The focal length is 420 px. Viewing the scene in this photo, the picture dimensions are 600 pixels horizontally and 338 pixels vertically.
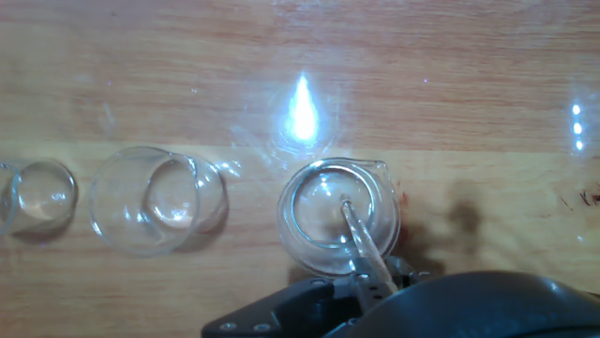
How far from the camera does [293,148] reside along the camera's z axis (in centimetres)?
40.2

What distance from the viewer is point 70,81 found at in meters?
0.404

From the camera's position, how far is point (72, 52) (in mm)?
403

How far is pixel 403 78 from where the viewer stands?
0.400 metres

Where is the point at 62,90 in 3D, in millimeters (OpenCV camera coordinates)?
(-231, -76, 404)

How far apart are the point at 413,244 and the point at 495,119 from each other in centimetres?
14.0

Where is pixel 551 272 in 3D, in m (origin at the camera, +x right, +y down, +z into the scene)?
(0.231, 0.096, 0.401)

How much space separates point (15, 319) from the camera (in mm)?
406

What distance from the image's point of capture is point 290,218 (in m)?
0.390

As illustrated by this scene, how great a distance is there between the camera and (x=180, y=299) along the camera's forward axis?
405 millimetres

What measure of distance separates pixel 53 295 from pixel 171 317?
0.374 ft

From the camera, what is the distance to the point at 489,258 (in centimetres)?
40.1

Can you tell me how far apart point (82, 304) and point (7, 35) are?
0.875 feet

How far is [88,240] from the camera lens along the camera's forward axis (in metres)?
0.405

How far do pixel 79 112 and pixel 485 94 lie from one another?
1.258 feet

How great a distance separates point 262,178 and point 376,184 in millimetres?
107

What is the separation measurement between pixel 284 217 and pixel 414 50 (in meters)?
0.199

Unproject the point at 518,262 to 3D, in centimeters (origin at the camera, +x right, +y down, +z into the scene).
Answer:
(20.0, 8.6, 40.1)
